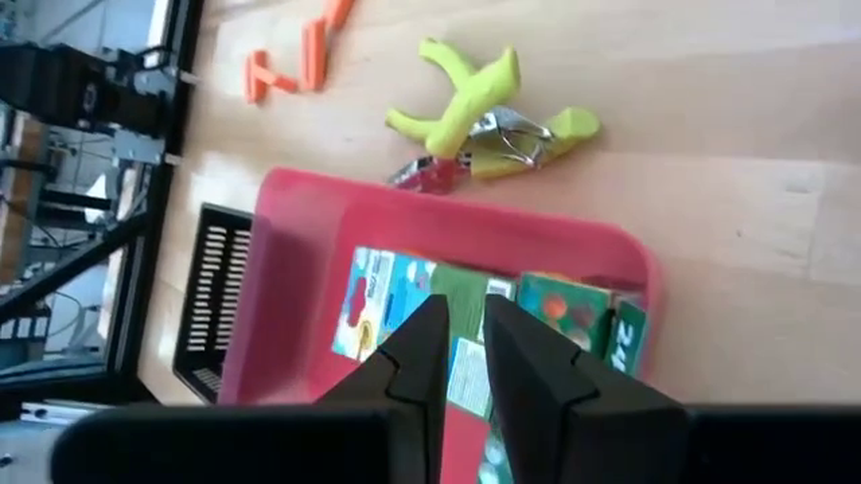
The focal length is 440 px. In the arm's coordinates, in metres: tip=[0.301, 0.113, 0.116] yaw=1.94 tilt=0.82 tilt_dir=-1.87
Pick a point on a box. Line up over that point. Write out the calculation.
Box: pixel (393, 281)
Where the gripper would land: (628, 302)
Error right in the image: about -0.128 m
Error up in the image: about 0.011 m
Image right, in the arm's axes = (cos(yaw), sin(yaw)) = (cos(1.94), sin(1.94)) = (-0.361, 0.933)
Image up, in the arm's axes = (-sin(yaw), cos(yaw)) = (-0.933, -0.361)
Move = error right * image right + error up * image up = -0.128 * (-0.361, 0.933) + 0.011 * (-0.933, -0.361) = (0.036, -0.123) m
Target = tip + move = (0.301, 0.113) + (0.036, -0.123) = (0.337, -0.010) m
Distance to move = sqrt(0.036^2 + (-0.123)^2) = 0.128 m
Already lined up (within 0.02 m)? 0.128 >= 0.02, so no
